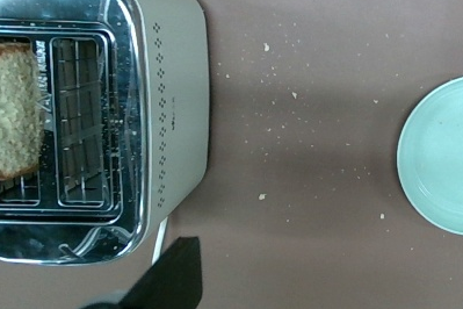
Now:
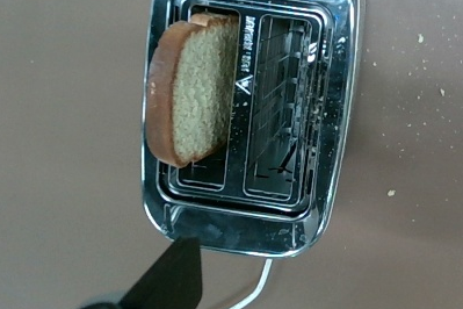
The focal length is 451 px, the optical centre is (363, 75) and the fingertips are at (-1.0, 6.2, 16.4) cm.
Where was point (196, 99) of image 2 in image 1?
out of view
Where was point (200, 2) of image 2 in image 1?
out of view
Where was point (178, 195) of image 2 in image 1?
out of view
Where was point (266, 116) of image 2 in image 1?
[82, 132]
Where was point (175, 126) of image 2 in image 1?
out of view
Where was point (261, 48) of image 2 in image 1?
[58, 68]
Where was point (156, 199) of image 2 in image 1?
out of view
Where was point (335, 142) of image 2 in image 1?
[136, 146]
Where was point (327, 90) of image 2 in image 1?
[119, 99]
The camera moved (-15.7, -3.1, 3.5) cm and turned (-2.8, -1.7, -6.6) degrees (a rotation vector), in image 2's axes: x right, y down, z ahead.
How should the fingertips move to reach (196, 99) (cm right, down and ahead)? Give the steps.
Match in image 1: out of view, so can't triangulate
Depth ≈ 31.3 cm
Right of the camera = (x - centre x) · depth / focal length = (196 - 363) · 31.3 / 451 = -11.6 cm
Down from the camera = (y - centre y) · depth / focal length = (99 - 75) · 31.3 / 451 = 1.7 cm
Offset = (right, down, depth) - fingertips = (-11.6, 1.7, 31.3) - (-1.0, 6.2, 16.4) = (-10.6, -4.5, 14.9) cm
Between the fingers? no
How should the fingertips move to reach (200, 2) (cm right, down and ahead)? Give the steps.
Match in image 1: out of view, so can't triangulate
Depth ≈ 31.7 cm
Right of the camera ≈ -11.6 cm
Down from the camera ≈ -5.2 cm
Offset = (right, down, depth) - fingertips = (-11.6, -5.2, 31.7) - (-1.0, 6.2, 16.4) = (-10.6, -11.4, 15.3) cm
Between the fingers? no
